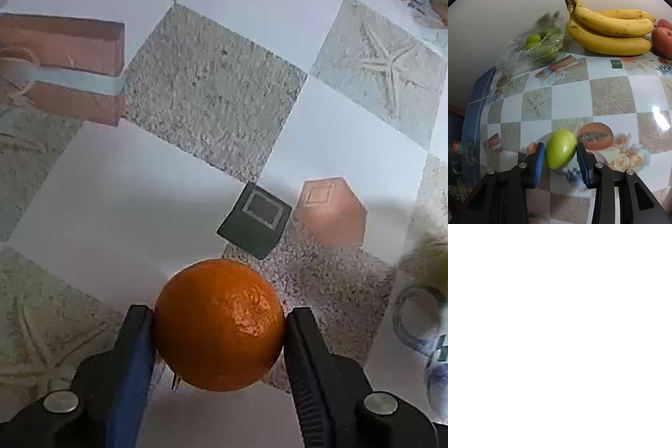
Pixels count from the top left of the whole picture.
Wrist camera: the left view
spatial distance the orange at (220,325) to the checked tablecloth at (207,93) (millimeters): 101
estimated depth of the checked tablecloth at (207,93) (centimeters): 18
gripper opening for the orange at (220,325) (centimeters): 3
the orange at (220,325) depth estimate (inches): 4
